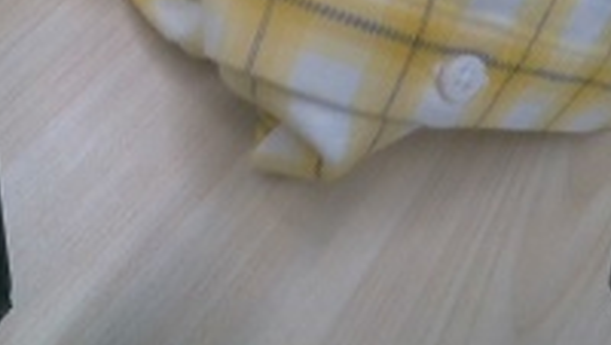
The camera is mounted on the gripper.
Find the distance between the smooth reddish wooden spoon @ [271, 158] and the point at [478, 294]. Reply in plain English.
I can't find the smooth reddish wooden spoon in this picture.
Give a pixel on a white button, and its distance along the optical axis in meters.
[459, 77], 0.137 metres
